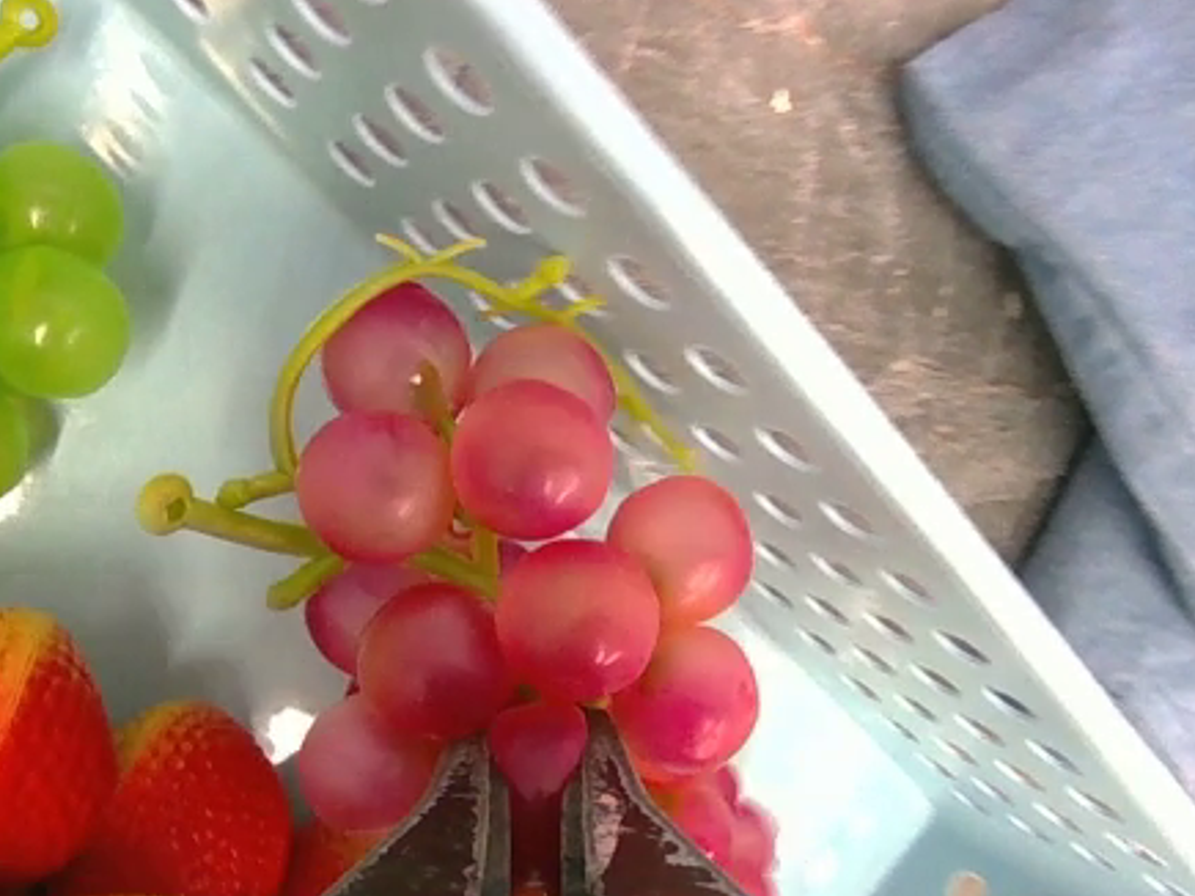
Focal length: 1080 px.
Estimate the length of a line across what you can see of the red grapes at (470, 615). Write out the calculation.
Actual size ≈ 5.2 cm
Endpoints: (307, 617), (722, 613)
Apparent size = √((722 - 307)² + (617 - 613)²) = 415 px
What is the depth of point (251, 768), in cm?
16.6
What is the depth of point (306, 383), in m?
0.176
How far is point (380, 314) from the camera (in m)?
0.127
